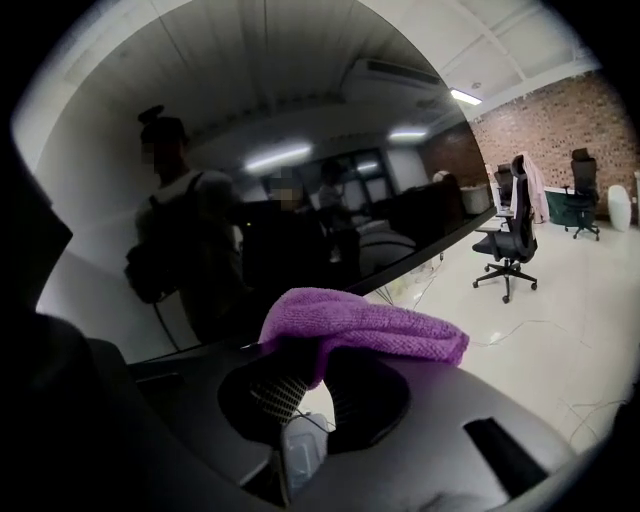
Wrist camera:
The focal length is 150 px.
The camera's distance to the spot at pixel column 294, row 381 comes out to 7.8cm.
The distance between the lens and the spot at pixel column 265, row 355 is 7.3cm.
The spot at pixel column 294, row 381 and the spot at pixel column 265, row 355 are 2.8cm apart.
